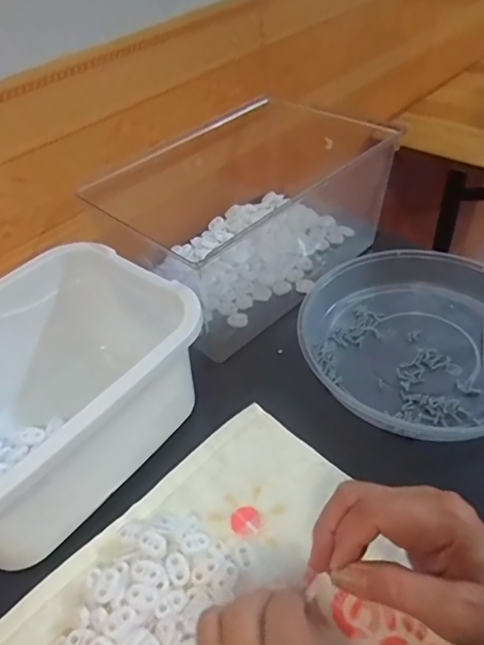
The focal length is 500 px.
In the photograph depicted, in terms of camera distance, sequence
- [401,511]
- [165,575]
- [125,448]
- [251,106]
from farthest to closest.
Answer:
[251,106]
[125,448]
[165,575]
[401,511]

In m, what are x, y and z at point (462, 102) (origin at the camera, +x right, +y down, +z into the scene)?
(0.416, -0.416, 0.938)

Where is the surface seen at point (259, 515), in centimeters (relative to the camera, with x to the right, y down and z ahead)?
(1.3, 15.0, 38.5)

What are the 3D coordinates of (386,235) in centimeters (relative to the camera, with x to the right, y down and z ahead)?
(38.6, -23.2, 132.6)

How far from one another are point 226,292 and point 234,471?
0.744 feet

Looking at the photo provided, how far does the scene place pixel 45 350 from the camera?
0.50 metres

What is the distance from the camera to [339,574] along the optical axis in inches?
10.62

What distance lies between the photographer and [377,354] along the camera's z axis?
49.4cm

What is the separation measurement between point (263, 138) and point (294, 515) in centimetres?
48.7

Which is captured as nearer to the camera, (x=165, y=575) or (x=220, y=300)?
(x=165, y=575)

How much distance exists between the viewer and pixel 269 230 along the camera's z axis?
0.64 metres

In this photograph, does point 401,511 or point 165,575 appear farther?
point 165,575

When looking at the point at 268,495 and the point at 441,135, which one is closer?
the point at 268,495

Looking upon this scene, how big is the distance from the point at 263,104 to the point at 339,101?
1.860 ft

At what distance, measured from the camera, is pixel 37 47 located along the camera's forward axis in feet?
3.24

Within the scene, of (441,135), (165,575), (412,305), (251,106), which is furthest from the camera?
(441,135)

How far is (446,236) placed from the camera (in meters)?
1.20

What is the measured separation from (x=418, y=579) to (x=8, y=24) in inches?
44.46

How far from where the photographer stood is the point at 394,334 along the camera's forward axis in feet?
1.68

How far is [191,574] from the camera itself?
0.35m

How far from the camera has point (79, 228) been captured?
551mm

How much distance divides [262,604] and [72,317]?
0.34 metres

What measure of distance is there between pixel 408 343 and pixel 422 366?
0.03m
